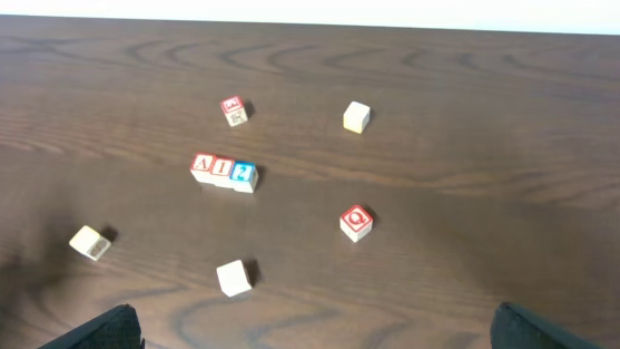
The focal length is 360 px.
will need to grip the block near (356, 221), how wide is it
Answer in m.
Approx. 0.037 m

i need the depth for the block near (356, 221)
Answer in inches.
Approx. 17.8 in

